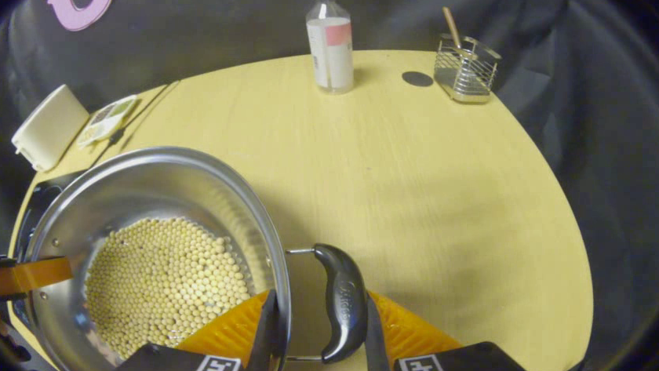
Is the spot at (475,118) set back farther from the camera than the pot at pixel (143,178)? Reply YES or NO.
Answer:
YES
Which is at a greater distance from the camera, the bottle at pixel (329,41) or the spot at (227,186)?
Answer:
Given the bottle at pixel (329,41) and the spot at (227,186), the farther one from the lens is the bottle at pixel (329,41).
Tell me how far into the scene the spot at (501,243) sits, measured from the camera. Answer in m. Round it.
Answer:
Relative to the camera, the spot at (501,243) sits at a depth of 0.21 m.
